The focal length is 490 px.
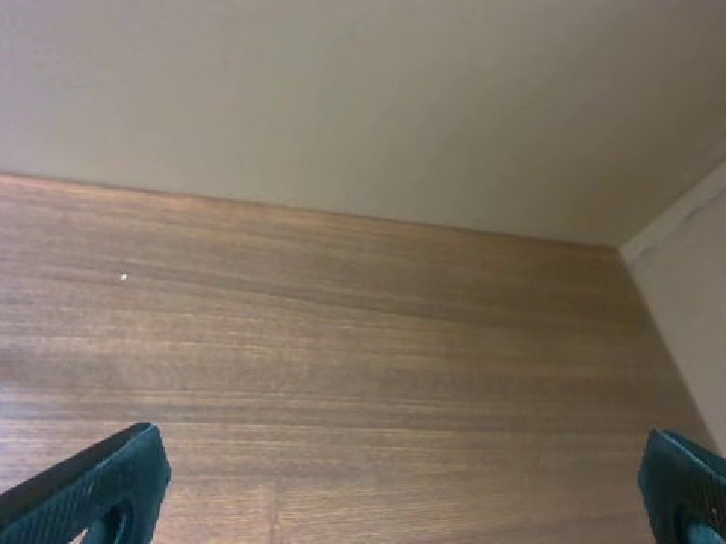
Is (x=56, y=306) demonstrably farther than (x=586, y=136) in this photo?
No

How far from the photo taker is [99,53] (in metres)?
0.39

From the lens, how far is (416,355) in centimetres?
47.9

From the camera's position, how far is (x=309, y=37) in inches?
15.21

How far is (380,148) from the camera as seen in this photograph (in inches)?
19.13

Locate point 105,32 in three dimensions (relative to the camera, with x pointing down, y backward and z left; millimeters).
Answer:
(-176, -373, 189)

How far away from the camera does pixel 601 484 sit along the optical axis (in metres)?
0.45

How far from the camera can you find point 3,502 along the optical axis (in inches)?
2.63

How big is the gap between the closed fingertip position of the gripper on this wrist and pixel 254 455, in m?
0.32

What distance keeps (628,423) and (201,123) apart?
0.52m

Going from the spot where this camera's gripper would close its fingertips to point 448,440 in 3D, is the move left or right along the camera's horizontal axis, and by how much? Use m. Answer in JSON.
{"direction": "right", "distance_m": 0.070}

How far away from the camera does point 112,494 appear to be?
82 mm

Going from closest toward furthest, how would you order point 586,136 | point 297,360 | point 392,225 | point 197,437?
point 197,437 < point 297,360 < point 586,136 < point 392,225

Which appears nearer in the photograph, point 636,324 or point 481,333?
point 481,333

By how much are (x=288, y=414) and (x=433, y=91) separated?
0.31 meters

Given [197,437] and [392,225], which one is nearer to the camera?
[197,437]

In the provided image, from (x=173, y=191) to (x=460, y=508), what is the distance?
1.323 feet

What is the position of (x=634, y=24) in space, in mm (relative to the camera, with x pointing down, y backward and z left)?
(-209, -393, -229)

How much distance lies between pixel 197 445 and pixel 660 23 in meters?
0.51

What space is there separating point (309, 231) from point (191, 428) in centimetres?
23.2

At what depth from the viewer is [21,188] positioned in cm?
46.6

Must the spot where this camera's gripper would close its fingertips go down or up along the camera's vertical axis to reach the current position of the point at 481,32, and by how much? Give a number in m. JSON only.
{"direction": "up", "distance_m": 0.230}

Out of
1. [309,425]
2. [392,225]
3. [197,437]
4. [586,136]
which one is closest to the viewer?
[197,437]

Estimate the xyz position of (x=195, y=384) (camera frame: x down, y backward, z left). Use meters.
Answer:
(0.090, -0.404, 0.133)

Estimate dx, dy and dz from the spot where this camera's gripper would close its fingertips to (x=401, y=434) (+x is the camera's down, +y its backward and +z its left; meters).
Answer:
(0.107, -0.332, -0.027)

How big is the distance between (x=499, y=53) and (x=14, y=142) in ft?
1.40

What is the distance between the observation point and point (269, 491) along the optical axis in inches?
14.63
